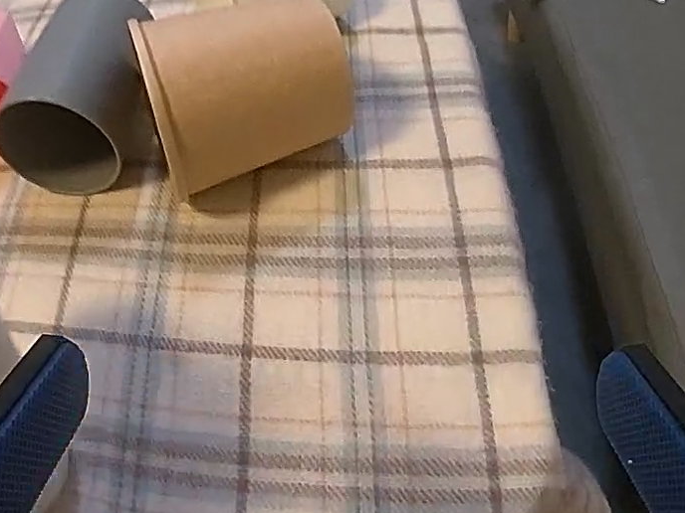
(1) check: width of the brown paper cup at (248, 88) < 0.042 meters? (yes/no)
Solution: No.
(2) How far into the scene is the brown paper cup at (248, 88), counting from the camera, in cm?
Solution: I'd say 25.2 centimeters.
